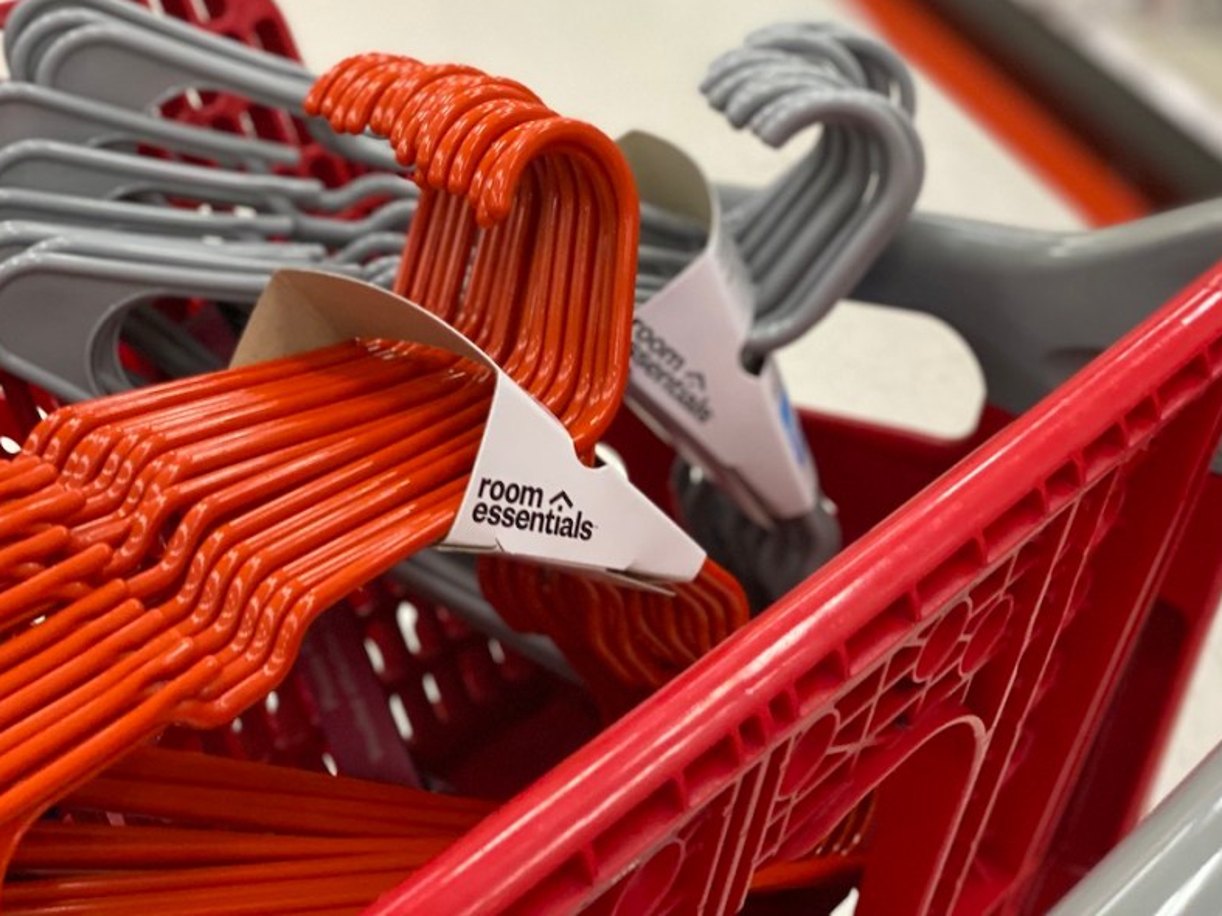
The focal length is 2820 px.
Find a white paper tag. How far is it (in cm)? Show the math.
Pixel: (510, 449)
Edge pixels: (272, 280), (688, 579)
Span in pixels = √((688 - 272)² + (579 - 280)²) = 512 px
True span ≈ 14.5 cm
Depth = focal length × true span / span in pixels = 2820 × 14.5 / 512 = 79.9 cm
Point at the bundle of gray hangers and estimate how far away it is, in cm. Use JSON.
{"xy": [252, 218], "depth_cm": 94.5}
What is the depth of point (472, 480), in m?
0.773
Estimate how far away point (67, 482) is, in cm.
78.0
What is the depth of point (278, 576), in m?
0.751
